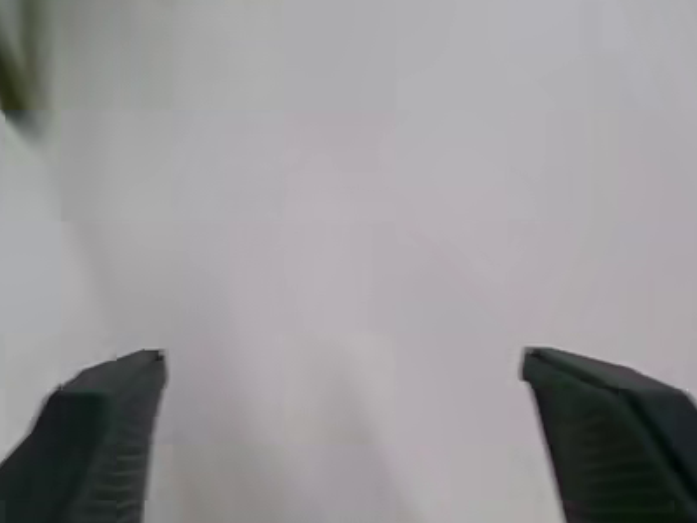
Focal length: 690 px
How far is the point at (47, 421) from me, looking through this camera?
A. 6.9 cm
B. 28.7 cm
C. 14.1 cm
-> A.
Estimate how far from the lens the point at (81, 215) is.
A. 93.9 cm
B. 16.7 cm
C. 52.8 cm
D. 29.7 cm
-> B.
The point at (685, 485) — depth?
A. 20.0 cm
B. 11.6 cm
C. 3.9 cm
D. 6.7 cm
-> D.
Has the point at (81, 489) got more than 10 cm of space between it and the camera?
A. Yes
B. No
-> B.
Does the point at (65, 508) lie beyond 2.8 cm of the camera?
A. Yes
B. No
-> A.
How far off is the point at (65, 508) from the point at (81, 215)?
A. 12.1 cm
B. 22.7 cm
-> A.
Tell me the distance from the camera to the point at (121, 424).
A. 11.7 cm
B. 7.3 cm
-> B.
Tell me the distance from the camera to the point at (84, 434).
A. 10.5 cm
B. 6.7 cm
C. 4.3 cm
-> B.
